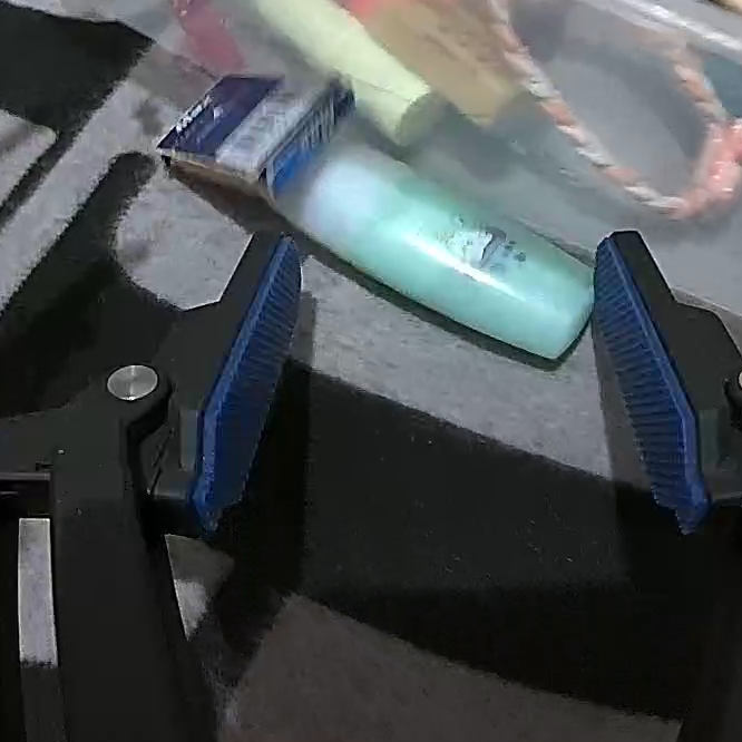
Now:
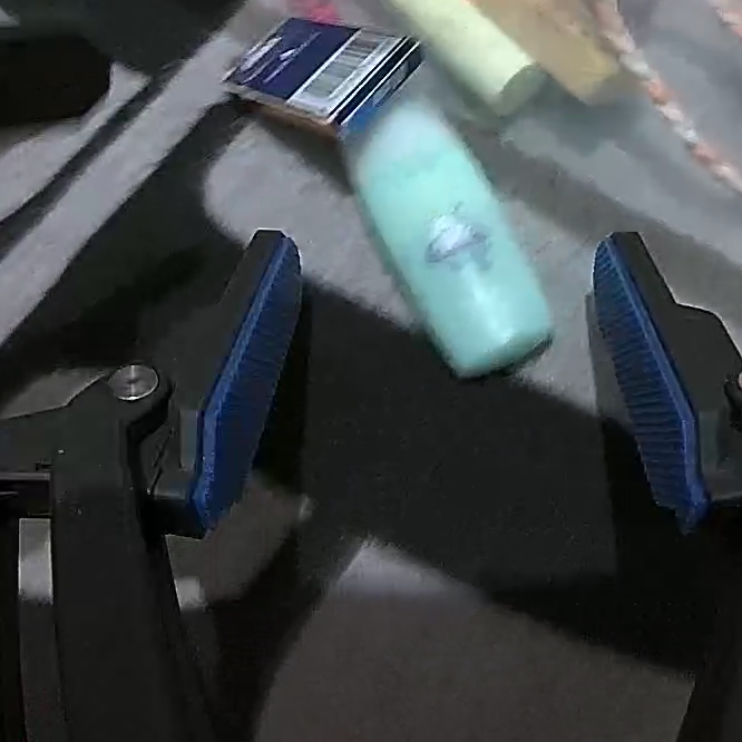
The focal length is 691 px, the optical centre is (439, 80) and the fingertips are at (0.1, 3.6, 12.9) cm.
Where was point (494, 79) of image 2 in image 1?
[392, 109]
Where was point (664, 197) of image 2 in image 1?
[580, 218]
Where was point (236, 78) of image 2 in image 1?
[170, 140]
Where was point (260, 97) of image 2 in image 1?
[189, 157]
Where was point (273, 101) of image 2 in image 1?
[201, 161]
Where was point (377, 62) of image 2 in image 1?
[300, 113]
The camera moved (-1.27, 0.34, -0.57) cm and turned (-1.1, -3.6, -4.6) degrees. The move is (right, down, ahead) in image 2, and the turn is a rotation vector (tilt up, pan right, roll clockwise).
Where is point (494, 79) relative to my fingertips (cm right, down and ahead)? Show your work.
Match in image 1: (392, 109)
Lens distortion: small
Corrected for the turn = (392, 109) rotated by (1.1, 3.6, 4.6) degrees = (434, 94)
Parallax in x = 434 − 494 = -60 px
Pixels from centre = 434 − 439 = -5 px
Depth = (focal length × move right − pixels from centre × move ahead) / parallax = (691 × (-1.27) − (-5) × (-0.57)) / (-60) = (-877.57 − 2.85) / (-60) = -880.42 / (-60) = 14.7 cm
Right of the camera = (x − centre x) × depth / focal length = (494 − 439) × 14.7 / 691 = 1.2 cm
Down from the camera = (y − centre y) × depth / focal length = (79 − 80) × 14.7 / 691 = 0.0 cm
From the fingertips = (right, down, depth) − fingertips = (1.2, 0.0, 14.7) − (0.1, 3.6, 12.9) = (1.1, -3.6, 1.8) cm
Between the fingers? no
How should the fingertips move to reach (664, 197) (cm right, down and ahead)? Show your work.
Match in image 1: (580, 218)
Lens distortion: too large to triangulate
Depth by eye ≈ 13.2 cm
Right of the camera ≈ 4.5 cm
Down from the camera ≈ 2.4 cm
From the fingertips = (right, down, depth) − fingertips = (4.5, 2.4, 13.2) − (0.1, 3.6, 12.9) = (4.4, -1.2, 0.3) cm
Between the fingers? maybe
